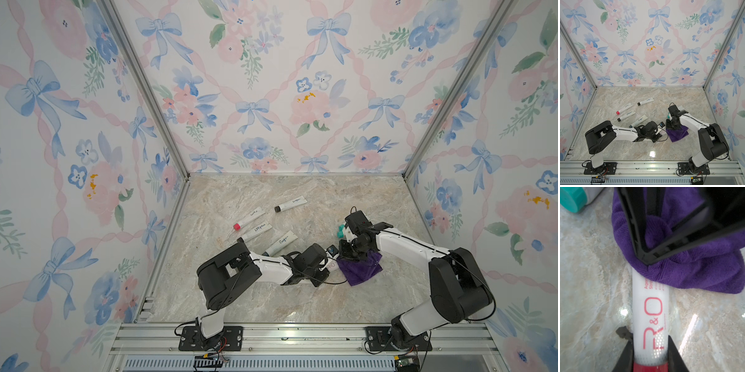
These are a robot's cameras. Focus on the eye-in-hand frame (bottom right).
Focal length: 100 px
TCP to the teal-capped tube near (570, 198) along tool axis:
74 millimetres
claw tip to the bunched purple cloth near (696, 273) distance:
73 millimetres
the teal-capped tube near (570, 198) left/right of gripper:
left
